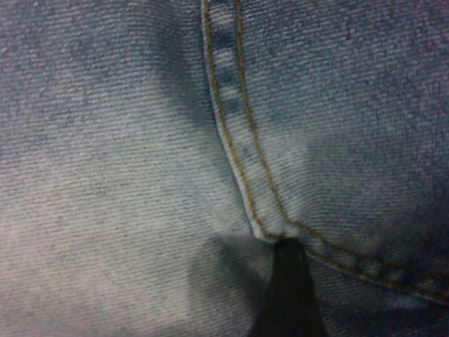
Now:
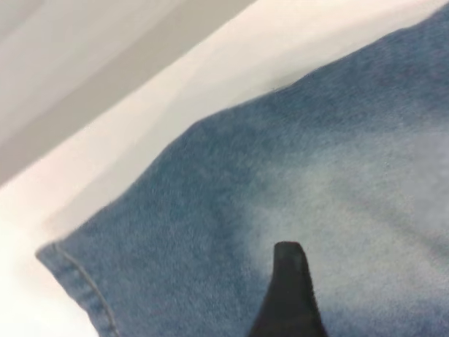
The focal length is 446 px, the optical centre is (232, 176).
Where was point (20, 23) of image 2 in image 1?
out of view
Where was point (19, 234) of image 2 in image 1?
out of view
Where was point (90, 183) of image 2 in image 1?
out of view
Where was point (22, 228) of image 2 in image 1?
out of view
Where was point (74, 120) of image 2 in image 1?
out of view
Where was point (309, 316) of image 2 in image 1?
on the gripper
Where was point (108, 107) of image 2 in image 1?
out of view
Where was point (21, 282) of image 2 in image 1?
out of view
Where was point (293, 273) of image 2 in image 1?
on the gripper
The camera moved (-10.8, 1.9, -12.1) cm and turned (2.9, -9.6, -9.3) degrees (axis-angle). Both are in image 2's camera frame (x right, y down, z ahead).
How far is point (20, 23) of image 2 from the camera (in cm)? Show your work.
Match in image 1: out of view, so can't triangulate
Depth by eye: about 27.0 cm
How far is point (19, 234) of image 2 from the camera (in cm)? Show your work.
Match in image 1: out of view, so can't triangulate
Depth by eye: about 28.8 cm
